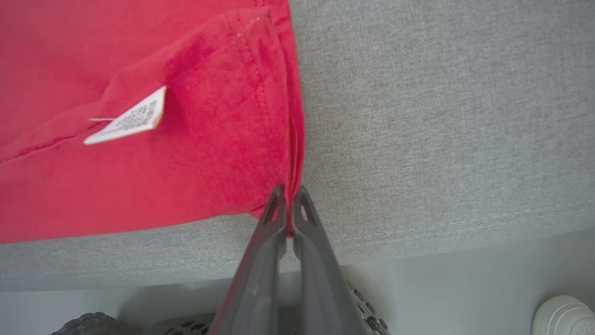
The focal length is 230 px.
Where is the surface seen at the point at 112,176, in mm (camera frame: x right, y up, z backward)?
(-108, -6, -132)

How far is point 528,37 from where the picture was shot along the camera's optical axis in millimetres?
111

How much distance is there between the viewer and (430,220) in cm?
13.1

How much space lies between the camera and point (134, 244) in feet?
0.480

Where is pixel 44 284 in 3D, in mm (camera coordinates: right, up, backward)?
(-198, -92, -168)

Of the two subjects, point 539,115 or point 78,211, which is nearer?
point 539,115

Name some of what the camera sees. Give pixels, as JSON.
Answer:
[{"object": "white care label", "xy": [127, 119]}]

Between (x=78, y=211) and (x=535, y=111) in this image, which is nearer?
(x=535, y=111)

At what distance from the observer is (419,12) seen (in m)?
0.115

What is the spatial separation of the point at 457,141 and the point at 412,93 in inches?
1.42

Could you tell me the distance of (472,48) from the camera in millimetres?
114

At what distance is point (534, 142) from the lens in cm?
11.8

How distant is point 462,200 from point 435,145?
37mm

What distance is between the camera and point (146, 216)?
140 millimetres

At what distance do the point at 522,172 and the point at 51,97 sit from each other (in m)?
0.272

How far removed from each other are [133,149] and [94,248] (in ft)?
0.259

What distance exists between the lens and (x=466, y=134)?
0.393ft
